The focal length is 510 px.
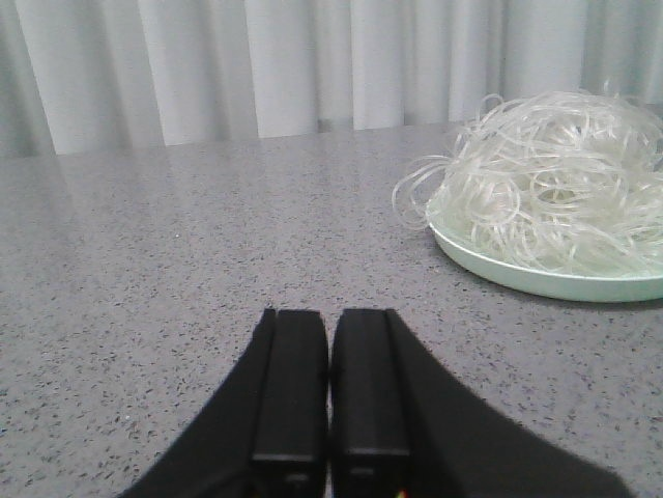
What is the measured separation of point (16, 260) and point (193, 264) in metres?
0.145

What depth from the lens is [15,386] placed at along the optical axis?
0.248 m

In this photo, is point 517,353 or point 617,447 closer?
point 617,447

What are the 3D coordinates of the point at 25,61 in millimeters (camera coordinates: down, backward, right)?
(-218, -681, -408)

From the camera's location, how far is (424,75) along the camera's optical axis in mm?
705

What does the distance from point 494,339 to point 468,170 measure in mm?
118

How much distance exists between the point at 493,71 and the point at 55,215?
566 mm

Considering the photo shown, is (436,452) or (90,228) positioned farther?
(90,228)

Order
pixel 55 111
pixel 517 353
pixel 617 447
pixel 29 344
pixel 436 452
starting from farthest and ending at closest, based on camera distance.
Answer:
pixel 55 111
pixel 29 344
pixel 517 353
pixel 617 447
pixel 436 452

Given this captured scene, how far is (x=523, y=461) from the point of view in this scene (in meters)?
0.063

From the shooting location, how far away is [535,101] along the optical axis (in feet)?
1.090

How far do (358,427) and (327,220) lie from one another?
33.2cm

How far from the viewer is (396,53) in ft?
2.229

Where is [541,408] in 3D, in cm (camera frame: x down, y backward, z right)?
(7.4, -20.7, 8.4)

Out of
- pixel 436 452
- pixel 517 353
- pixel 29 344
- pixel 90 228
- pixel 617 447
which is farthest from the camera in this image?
pixel 90 228

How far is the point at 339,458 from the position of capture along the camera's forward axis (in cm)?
7.6

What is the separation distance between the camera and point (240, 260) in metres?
0.355

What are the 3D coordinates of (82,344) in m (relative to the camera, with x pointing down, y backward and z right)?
(0.064, -0.276, -0.135)

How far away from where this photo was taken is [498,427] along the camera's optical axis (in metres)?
0.070

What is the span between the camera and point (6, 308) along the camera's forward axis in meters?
0.321

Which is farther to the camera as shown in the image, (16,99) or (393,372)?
(16,99)

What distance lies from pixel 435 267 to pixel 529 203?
6.8 cm

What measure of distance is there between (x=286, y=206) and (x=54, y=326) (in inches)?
8.12
